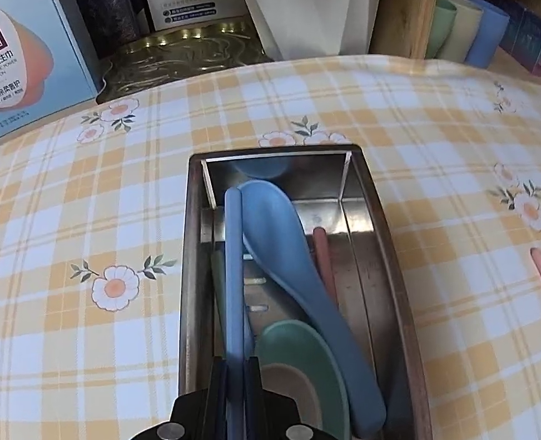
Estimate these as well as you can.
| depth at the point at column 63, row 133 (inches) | 11.1 |
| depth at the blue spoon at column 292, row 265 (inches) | 6.9 |
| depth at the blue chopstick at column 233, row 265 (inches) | 4.9 |
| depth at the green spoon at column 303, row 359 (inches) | 5.4 |
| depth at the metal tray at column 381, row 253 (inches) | 5.9 |
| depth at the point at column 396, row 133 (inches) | 10.4 |
